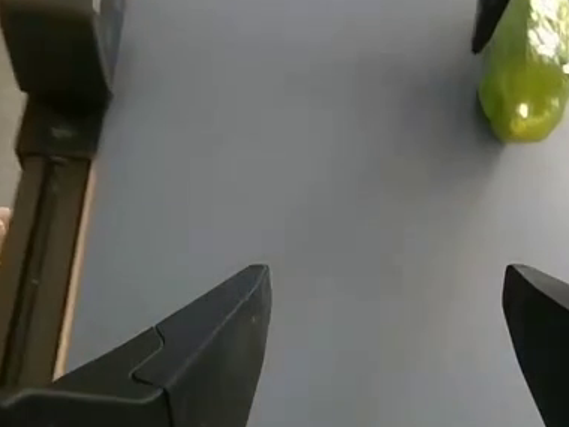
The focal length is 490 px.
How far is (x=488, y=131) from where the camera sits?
9.30 inches

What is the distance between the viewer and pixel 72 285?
0.157 meters

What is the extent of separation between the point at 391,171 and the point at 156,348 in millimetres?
157

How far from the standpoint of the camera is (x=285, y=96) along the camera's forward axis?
20.9 cm

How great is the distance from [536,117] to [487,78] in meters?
0.032

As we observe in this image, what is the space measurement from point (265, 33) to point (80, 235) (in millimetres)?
119

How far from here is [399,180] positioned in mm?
207

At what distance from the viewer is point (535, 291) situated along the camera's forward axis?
0.281ft

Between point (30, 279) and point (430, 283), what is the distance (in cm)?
13.8

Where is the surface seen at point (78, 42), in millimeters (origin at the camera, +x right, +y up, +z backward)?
(-56, 47, -143)

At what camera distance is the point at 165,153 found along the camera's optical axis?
18.4cm

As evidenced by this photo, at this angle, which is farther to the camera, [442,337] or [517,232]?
[517,232]

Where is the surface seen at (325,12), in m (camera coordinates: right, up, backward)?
(0.021, 0.099, -0.238)

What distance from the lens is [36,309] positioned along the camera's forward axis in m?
0.150

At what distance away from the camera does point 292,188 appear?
0.629 ft

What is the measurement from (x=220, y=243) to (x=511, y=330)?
105 mm

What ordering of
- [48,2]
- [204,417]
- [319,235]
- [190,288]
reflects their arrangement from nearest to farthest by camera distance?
[204,417] → [48,2] → [190,288] → [319,235]

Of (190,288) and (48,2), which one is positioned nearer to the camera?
(48,2)

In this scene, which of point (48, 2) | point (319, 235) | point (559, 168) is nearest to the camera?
point (48, 2)

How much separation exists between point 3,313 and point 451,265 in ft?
0.510

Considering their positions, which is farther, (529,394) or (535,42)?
(535,42)

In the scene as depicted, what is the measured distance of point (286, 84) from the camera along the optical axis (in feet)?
0.695

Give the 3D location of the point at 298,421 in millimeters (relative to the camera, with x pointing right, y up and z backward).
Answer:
(5, -67, -157)
